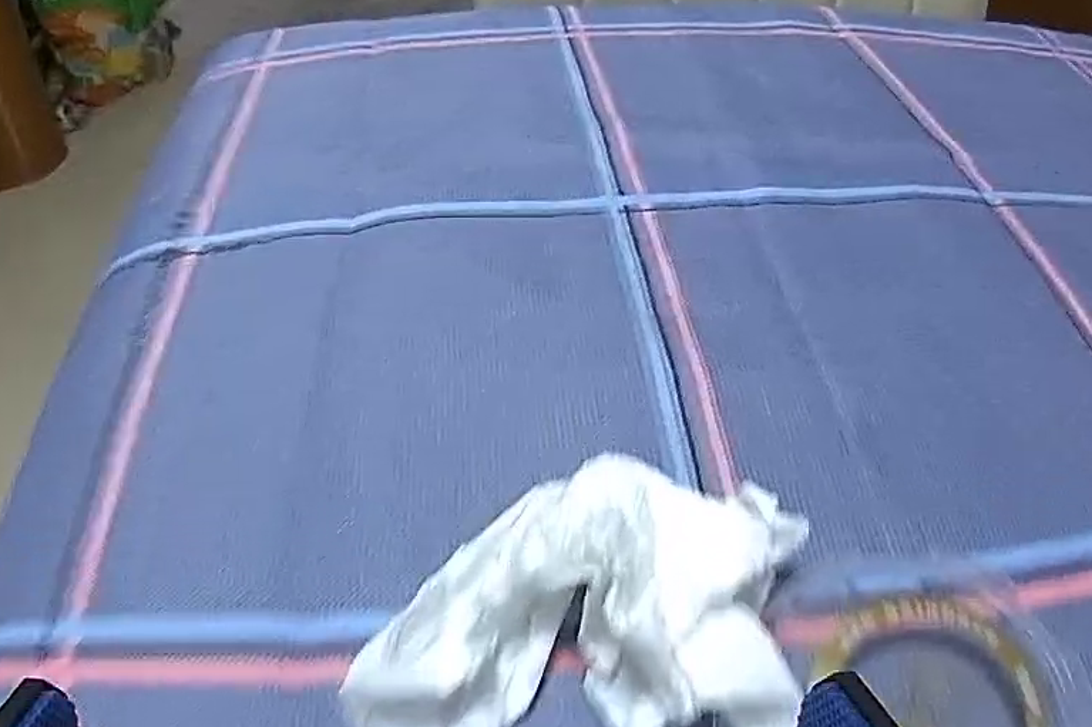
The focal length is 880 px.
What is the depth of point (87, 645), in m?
0.20
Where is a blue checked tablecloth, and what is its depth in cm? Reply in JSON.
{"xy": [798, 279], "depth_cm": 25.8}
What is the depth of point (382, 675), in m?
0.16
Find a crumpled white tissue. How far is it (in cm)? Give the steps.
Location: (591, 613)
Edges: (354, 658), (764, 606)
Size in pixels = sqrt((764 - 354)^2 + (658 - 606)^2) = 413 px
Actual size ≈ 8.2 cm
Distance from the camera = focal length * actual size / size in pixels = 880 * 8.2 / 413 = 17.5 cm
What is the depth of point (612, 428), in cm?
22.5
